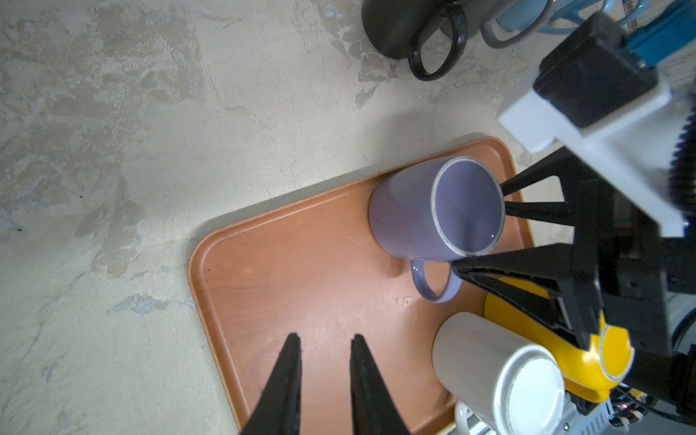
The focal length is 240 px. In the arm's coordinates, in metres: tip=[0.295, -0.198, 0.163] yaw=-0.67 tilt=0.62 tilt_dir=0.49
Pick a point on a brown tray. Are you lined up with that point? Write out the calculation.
Brown tray: pixel (295, 269)
Spot straight below the gripper: (289, 282)
Error right in the image ~ 0.006 m
Error up in the image ~ 0.011 m
Image right, in the arm's axes = (cos(yaw), sin(yaw)) = (cos(-0.67), sin(-0.67)) = (0.784, -0.621)
Image up, in the arm's axes = (-sin(yaw), cos(yaw)) = (0.621, 0.784)
Move = error right * image right + error up * image up = 0.006 * (0.784, -0.621) + 0.011 * (0.621, 0.784) = (0.012, 0.005) m
New position = tip + move = (0.295, -0.198) + (0.012, 0.005) = (0.307, -0.193) m
Distance to move = sqrt(0.012**2 + 0.005**2) = 0.013 m
Lined up (within 0.02 m)? 0.013 < 0.02, so yes
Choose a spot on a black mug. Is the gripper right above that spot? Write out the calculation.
Black mug: pixel (400, 23)
Spot straight below the gripper: (289, 282)
Error right in the image ~ 0.096 m
Error up in the image ~ 0.232 m
Image right, in the arm's axes = (cos(yaw), sin(yaw)) = (cos(-0.67), sin(-0.67)) = (0.784, -0.621)
Image up, in the arm's axes = (-sin(yaw), cos(yaw)) = (0.621, 0.784)
Move = error right * image right + error up * image up = 0.096 * (0.784, -0.621) + 0.232 * (0.621, 0.784) = (0.219, 0.122) m
New position = tip + move = (0.295, -0.198) + (0.219, 0.122) = (0.514, -0.076) m
Distance to move = sqrt(0.219**2 + 0.122**2) = 0.251 m
Lined up (within 0.02 m)? 0.251 >= 0.02, so no
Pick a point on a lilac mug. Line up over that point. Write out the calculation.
Lilac mug: pixel (438, 204)
Spot straight below the gripper: (289, 282)
Error right in the image ~ 0.109 m
Error up in the image ~ 0.064 m
Image right, in the arm's axes = (cos(yaw), sin(yaw)) = (cos(-0.67), sin(-0.67)) = (0.784, -0.621)
Image up, in the arm's axes = (-sin(yaw), cos(yaw)) = (0.621, 0.784)
Move = error right * image right + error up * image up = 0.109 * (0.784, -0.621) + 0.064 * (0.621, 0.784) = (0.125, -0.018) m
New position = tip + move = (0.295, -0.198) + (0.125, -0.018) = (0.420, -0.216) m
Distance to move = sqrt(0.125**2 + (-0.018)**2) = 0.126 m
Lined up before moving (within 0.02 m)? 0.126 >= 0.02, so no
